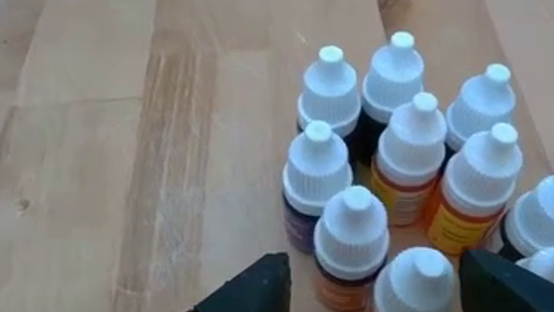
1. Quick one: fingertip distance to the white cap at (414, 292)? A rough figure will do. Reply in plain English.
The Euclidean distance from the gripper fingertips to the white cap at (414, 292) is 17 millimeters.
